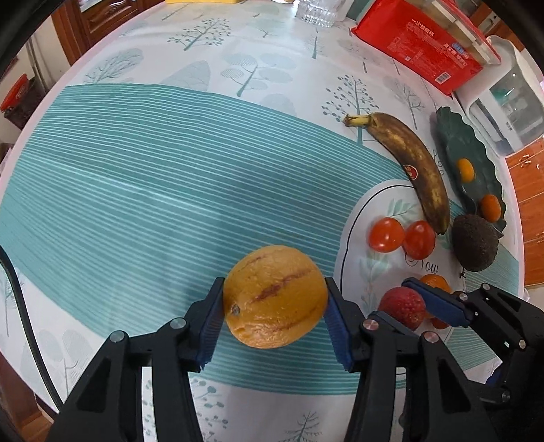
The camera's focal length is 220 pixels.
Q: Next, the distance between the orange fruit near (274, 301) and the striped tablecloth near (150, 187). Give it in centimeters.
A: 12.5 cm
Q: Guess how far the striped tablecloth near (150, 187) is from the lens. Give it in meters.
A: 0.142 m
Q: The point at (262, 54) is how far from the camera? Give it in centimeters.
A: 20.9 cm
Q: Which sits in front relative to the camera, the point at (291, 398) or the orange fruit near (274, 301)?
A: the orange fruit near (274, 301)
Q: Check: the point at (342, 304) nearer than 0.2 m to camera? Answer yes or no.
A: yes
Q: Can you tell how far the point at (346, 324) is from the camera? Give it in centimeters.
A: 7.7 cm
